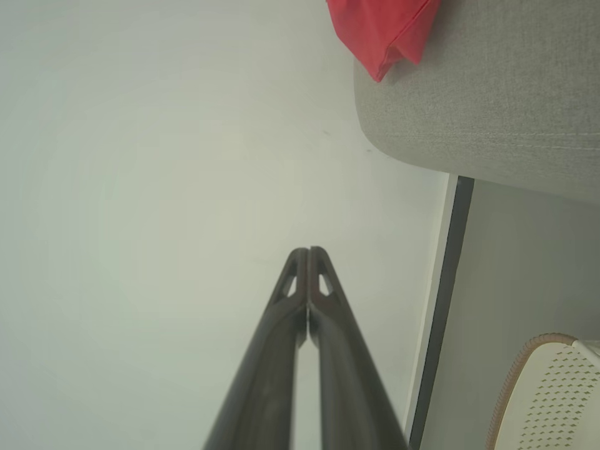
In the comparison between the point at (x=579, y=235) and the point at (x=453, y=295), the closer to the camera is the point at (x=579, y=235).
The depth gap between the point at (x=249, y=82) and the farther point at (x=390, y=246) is 0.123 meters.
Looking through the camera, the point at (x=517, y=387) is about 0.401 meters away.
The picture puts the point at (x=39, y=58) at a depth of 0.532 meters.
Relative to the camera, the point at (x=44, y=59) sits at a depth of 0.534 meters.
